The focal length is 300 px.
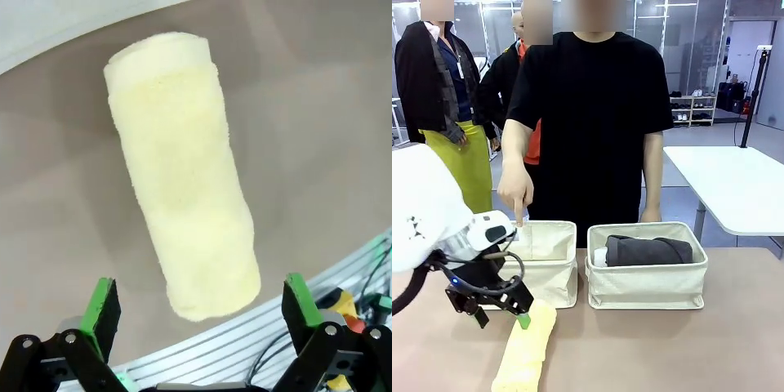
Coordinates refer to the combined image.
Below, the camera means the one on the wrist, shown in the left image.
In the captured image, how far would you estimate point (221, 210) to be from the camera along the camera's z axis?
0.197 metres

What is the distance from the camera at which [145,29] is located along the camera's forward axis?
0.220 metres

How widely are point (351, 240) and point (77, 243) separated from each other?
0.302 meters

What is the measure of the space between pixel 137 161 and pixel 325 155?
199 millimetres

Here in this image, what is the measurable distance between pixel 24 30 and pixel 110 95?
10.7 centimetres

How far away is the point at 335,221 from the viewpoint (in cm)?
30.9

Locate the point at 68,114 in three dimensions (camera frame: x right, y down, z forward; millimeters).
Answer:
(-103, -67, 219)

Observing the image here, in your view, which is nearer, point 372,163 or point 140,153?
point 140,153

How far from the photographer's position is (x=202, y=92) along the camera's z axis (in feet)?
0.587

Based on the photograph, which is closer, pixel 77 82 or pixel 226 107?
pixel 77 82

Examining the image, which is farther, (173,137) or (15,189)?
(15,189)

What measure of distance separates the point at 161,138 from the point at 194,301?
12.1 centimetres

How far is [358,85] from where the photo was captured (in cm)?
28.3

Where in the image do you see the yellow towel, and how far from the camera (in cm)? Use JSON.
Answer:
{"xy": [181, 188], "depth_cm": 19.1}

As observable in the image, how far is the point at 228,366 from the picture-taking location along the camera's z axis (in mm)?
499

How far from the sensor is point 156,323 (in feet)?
0.911

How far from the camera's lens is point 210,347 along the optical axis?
0.478m

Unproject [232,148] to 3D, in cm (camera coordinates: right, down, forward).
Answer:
(3.2, -4.2, 25.9)
